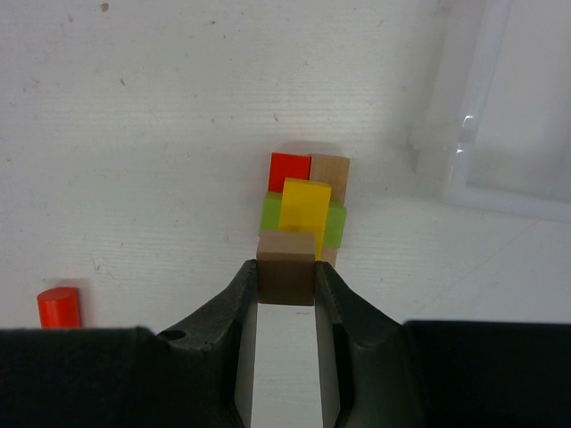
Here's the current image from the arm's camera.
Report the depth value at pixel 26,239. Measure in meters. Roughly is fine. 0.26
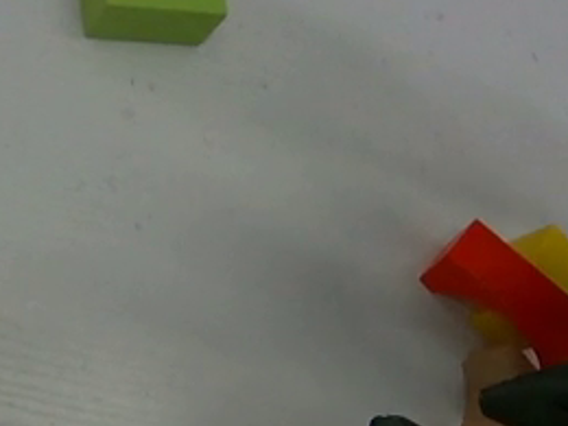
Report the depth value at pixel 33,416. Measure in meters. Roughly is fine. 0.26
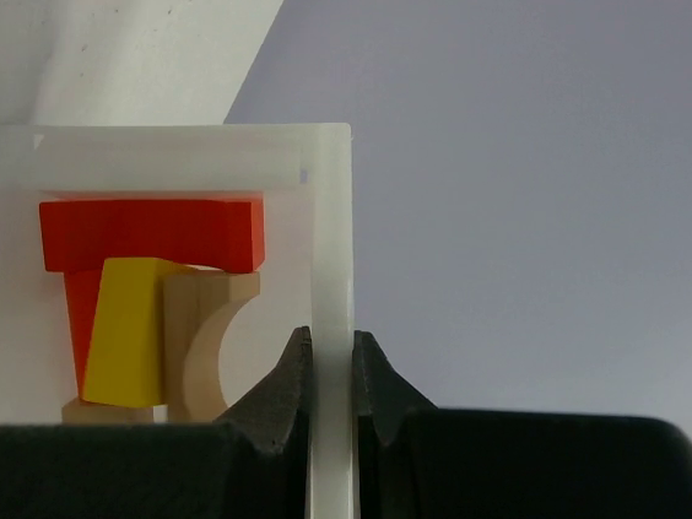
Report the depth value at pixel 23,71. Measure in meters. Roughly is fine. 0.16
